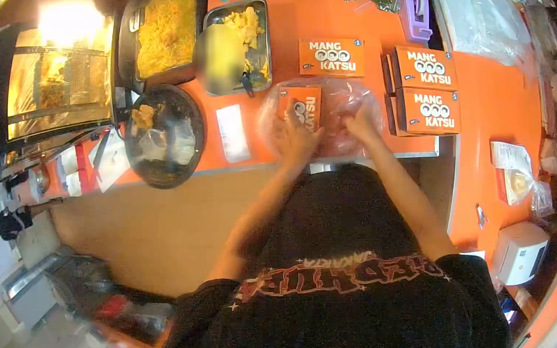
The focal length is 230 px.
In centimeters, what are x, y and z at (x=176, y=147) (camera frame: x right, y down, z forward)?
(-31.6, -8.8, 64.7)

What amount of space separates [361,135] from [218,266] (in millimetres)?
421

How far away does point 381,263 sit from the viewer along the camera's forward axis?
0.774ft

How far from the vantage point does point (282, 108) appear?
1.862 ft

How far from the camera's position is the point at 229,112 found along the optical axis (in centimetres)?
66.4

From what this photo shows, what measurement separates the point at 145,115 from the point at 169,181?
252 mm

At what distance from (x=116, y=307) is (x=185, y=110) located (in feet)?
7.426

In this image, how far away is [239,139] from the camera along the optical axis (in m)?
0.675

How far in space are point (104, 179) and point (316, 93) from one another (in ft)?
3.207

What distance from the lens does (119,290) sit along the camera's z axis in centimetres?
150.6

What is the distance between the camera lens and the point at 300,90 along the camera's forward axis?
558 millimetres

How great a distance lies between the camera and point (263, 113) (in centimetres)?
58.6

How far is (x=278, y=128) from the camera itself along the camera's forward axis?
1.854ft

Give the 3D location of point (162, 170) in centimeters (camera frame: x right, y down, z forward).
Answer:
(-38.9, -2.0, 68.7)

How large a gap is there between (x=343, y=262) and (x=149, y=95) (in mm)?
768

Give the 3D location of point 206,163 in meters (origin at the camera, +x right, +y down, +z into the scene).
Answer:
(-0.310, -0.051, 0.937)

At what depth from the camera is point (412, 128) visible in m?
0.470
